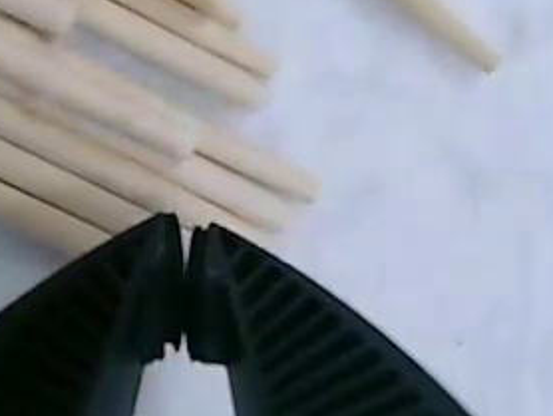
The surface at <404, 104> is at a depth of 14.8 centimeters.
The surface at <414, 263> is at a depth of 14.9 centimeters.
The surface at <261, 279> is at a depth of 11.9 centimeters.
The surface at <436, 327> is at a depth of 14.9 centimeters.
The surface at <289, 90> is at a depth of 14.5 centimeters.
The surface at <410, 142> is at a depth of 14.8 centimeters.
